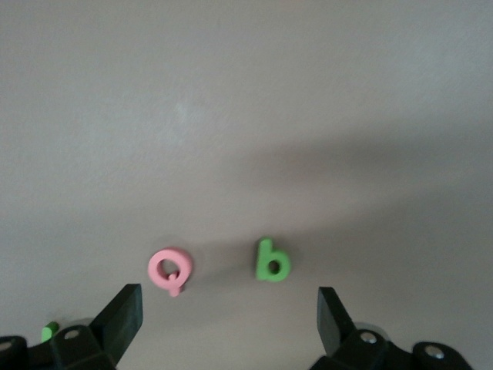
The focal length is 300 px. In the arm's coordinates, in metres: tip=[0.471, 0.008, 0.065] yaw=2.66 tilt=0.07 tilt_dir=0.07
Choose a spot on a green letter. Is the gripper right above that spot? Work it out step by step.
Green letter: pixel (271, 262)
Going straight down, the gripper lands at: (241, 254)
Offset right in the picture: about 0.024 m
Offset up in the picture: about -0.004 m
Picture right, in the arm's axes = (cos(yaw), sin(yaw)) = (cos(2.66), sin(2.66)) = (-0.886, 0.463)
Picture up, in the arm's axes = (-sin(yaw), cos(yaw)) = (-0.463, -0.886)
Move = offset right * picture right + offset up * picture up = 0.024 * (-0.886, 0.463) + (-0.004) * (-0.463, -0.886) = (-0.019, 0.015) m
New position = tip + move = (0.471, 0.008) + (-0.019, 0.015) = (0.452, 0.023) m
Length of the move = sqrt((-0.019)^2 + 0.015^2) = 0.024 m
Lined up (within 0.02 m)? 0.024 >= 0.02, so no
